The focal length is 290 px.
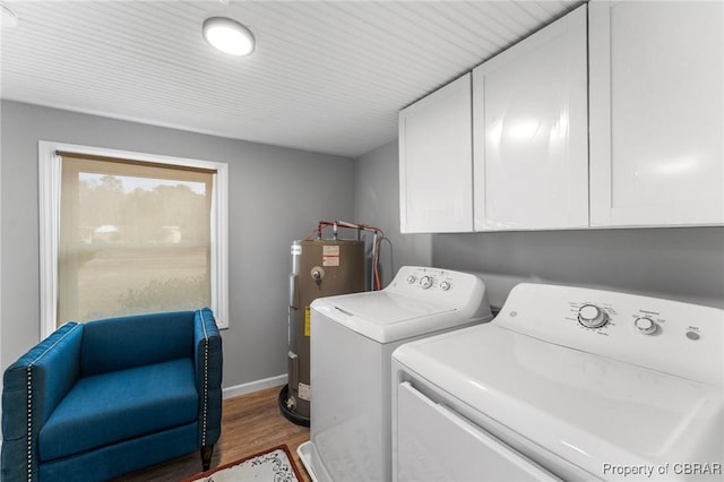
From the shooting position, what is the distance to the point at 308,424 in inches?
82.6

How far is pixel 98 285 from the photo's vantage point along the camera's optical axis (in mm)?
2078

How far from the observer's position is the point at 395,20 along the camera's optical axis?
1.14 meters

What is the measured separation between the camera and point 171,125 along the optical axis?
2199 mm

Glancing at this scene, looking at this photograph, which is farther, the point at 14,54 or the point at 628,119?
the point at 14,54

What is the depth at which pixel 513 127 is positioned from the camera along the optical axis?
1219mm

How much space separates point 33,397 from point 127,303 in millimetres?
923

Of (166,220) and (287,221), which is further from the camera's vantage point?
(287,221)

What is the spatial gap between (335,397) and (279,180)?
6.30 feet

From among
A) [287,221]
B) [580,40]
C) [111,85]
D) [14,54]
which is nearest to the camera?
[580,40]

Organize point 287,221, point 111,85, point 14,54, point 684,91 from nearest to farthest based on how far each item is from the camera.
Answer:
point 684,91
point 14,54
point 111,85
point 287,221

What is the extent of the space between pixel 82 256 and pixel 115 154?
0.74 metres

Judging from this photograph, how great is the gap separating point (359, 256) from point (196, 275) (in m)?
1.35

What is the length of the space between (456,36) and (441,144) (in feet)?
1.57

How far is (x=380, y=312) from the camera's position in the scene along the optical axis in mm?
1378

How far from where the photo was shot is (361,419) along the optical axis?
1.23 metres

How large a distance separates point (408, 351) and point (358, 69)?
1317 mm

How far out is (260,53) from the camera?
133 cm

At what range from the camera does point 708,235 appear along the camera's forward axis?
1026 mm

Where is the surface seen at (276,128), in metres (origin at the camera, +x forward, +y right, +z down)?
(2.25, -0.65, -0.86)

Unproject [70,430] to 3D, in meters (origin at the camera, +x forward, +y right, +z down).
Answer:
(1.34, -1.33, 0.86)

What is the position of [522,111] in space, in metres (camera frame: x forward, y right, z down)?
(1.19, 0.64, -0.52)

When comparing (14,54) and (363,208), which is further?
(363,208)
